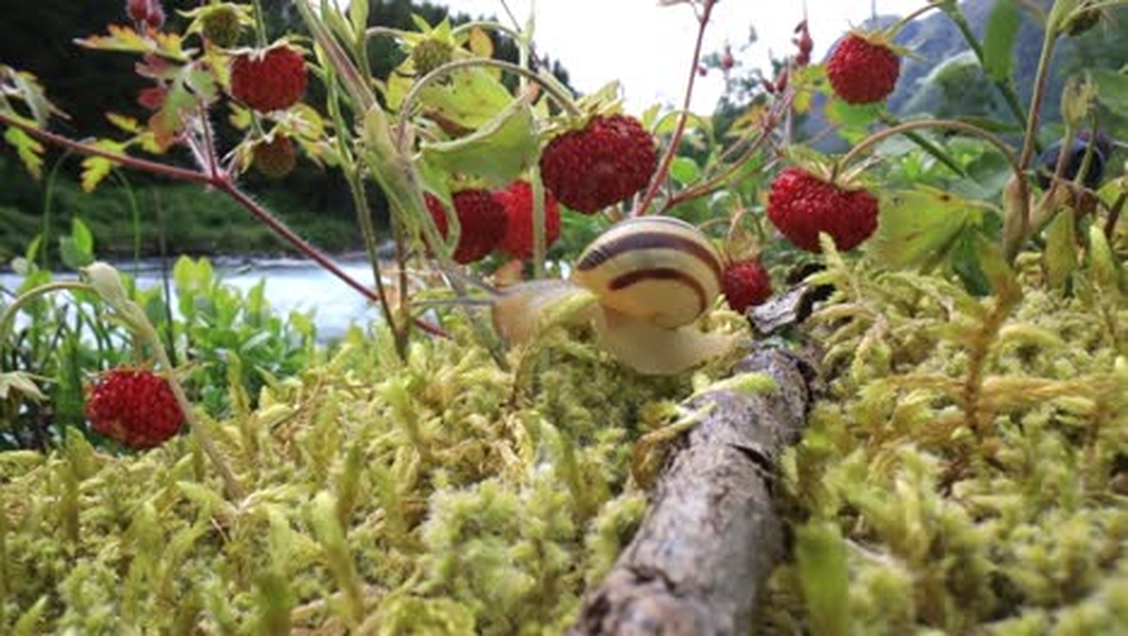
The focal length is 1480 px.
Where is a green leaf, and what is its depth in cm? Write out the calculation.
Position in the image: (492, 148)
Opposite edges: (432, 165), (536, 131)
Apparent size = √((536 - 432)² + (165 - 131)²) = 109 px
Real size ≈ 1.5 cm
Distance from the camera = focal length × real size / apparent size = 1480 × 1.5 / 109 = 20.4 cm
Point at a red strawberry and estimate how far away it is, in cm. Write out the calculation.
Position in the image: (598, 162)
Opposite edges: (545, 184), (651, 143)
Apparent size = √((651 - 545)² + (184 - 143)²) = 114 px
Real size ≈ 1.7 cm
Distance from the camera = focal length × real size / apparent size = 1480 × 1.7 / 114 = 22.1 cm
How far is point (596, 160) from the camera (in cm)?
21.6
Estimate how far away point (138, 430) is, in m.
0.220
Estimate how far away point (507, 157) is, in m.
0.204
